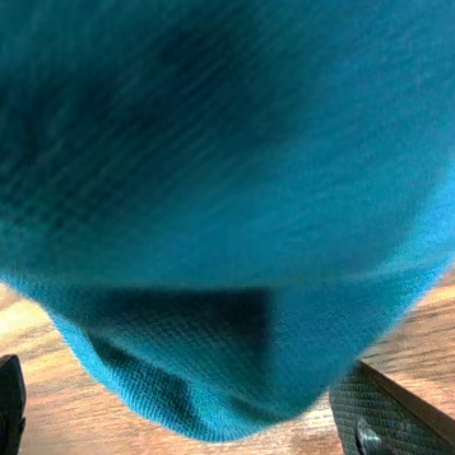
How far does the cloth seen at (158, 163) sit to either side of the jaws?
Left: 4 millimeters.

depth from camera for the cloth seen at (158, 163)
66 millimeters.

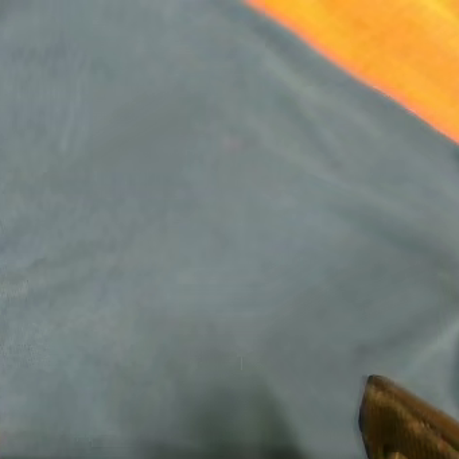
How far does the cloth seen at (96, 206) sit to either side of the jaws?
Left: 40 millimeters.

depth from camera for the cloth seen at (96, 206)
212 millimeters.

